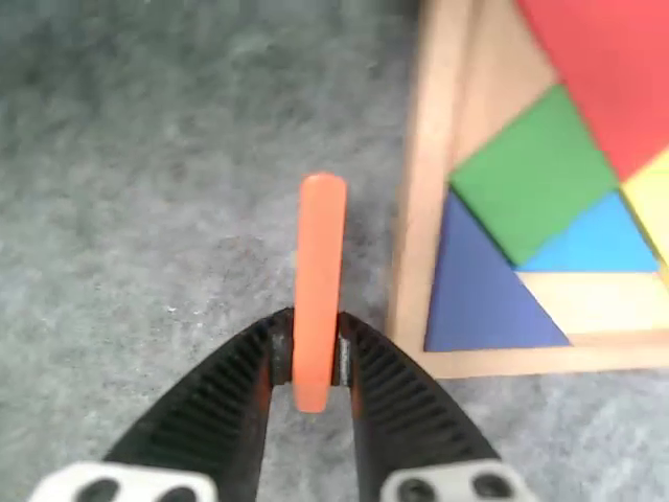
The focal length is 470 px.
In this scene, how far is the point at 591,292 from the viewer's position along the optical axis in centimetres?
15.2

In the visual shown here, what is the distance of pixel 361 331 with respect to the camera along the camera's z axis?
0.120 metres

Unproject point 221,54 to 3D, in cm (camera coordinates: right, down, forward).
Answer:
(-2.9, -4.7, 11.3)

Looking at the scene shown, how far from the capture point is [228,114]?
0.386ft

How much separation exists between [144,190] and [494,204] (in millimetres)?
92

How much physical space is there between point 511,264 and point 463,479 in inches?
3.04

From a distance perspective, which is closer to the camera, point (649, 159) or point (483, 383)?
point (649, 159)

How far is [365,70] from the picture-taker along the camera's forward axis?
0.120 metres

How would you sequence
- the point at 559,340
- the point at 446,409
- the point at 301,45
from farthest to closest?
the point at 559,340 > the point at 301,45 > the point at 446,409

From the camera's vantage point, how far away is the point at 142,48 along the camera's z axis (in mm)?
110

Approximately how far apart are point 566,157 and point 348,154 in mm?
59

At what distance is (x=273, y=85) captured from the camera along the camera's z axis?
11.7 centimetres

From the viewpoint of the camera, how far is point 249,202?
12.6 centimetres

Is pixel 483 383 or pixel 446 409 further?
pixel 483 383

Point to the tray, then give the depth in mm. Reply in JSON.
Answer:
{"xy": [427, 209], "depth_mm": 127}

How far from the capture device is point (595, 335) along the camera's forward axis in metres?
0.157

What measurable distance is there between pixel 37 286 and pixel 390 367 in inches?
3.71

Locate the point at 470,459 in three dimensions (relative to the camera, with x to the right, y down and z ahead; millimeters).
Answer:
(21, 35, 80)
